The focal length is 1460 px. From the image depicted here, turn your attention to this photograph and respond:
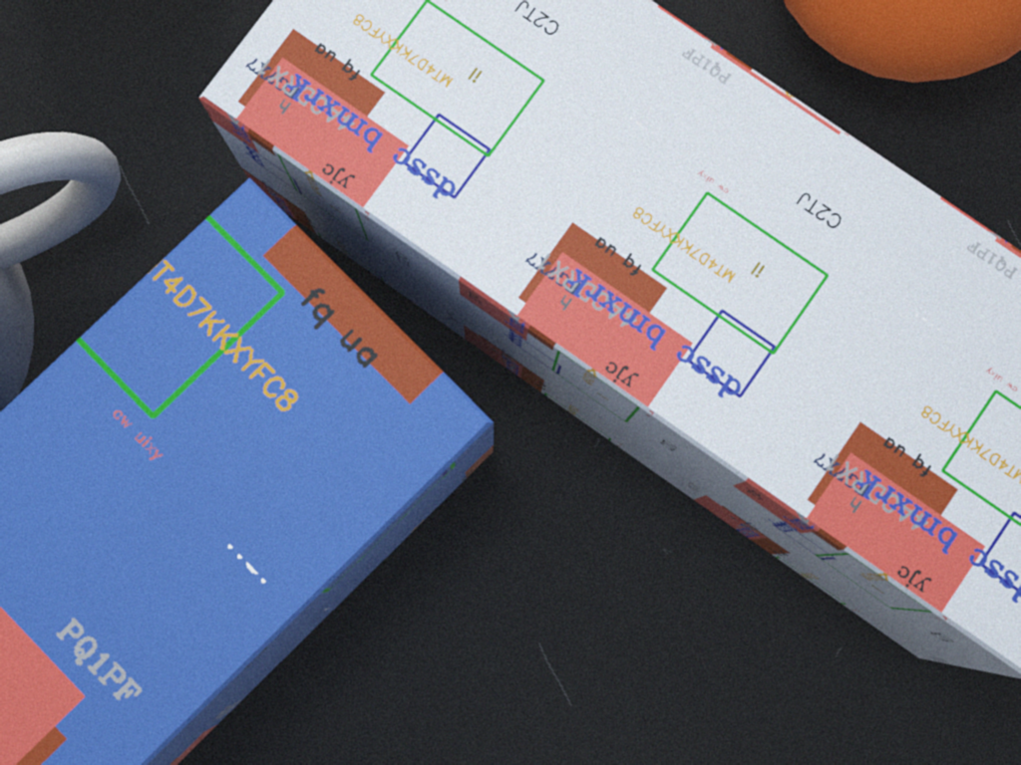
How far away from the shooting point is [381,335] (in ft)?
0.944

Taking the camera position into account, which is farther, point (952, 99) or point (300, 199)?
point (952, 99)

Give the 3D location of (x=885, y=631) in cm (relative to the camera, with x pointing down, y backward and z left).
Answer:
(5.9, -34.6, -8.9)

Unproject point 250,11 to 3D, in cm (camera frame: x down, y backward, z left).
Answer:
(-9.4, -37.1, 6.6)

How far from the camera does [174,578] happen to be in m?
0.281

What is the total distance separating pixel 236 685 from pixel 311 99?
12.0 centimetres

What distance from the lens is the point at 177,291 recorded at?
0.946 feet

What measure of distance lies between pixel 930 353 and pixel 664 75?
0.249ft

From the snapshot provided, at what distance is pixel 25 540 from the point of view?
282 mm

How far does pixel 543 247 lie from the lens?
0.943ft

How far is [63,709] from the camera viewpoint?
0.278 metres

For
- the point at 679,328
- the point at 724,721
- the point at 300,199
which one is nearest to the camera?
the point at 679,328

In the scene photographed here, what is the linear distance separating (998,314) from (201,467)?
0.158 meters

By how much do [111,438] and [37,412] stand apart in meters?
0.015

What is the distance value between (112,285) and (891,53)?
0.193 metres

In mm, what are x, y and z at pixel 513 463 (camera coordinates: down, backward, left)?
(20, -357, -1)

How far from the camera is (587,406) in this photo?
33.0 cm

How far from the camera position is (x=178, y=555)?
11.10 inches

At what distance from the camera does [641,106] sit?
291 mm

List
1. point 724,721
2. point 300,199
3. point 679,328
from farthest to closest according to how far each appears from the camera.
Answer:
point 724,721
point 300,199
point 679,328

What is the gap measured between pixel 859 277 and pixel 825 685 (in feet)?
0.371

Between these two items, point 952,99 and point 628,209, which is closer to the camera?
point 628,209

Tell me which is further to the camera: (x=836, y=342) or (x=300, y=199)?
(x=300, y=199)
